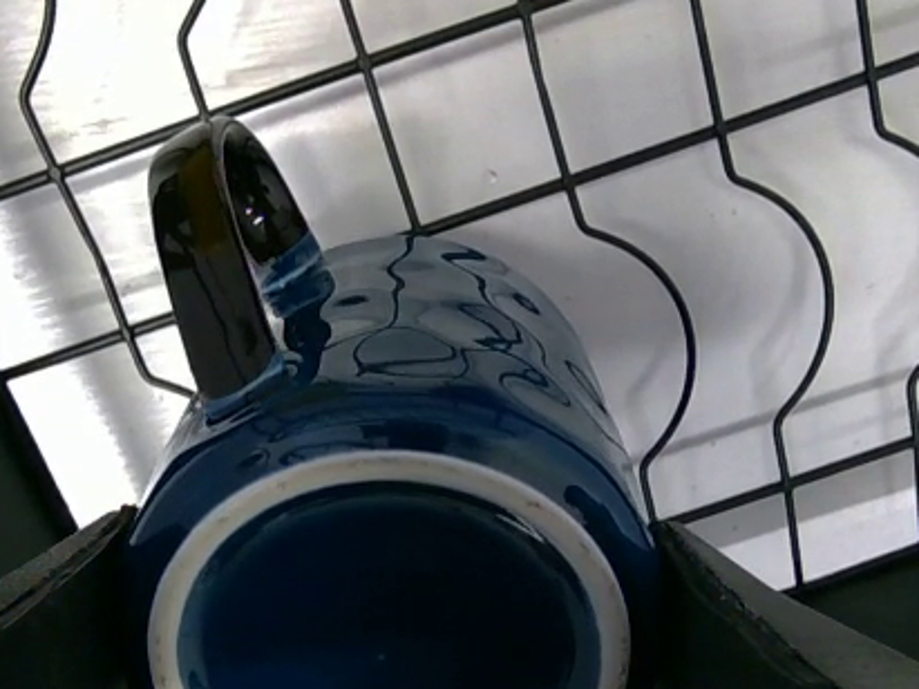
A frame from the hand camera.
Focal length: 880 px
Input: What's the straight-line gap from fingertip to the navy mug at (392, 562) (centimeters)? Digits only.
Output: 3.5
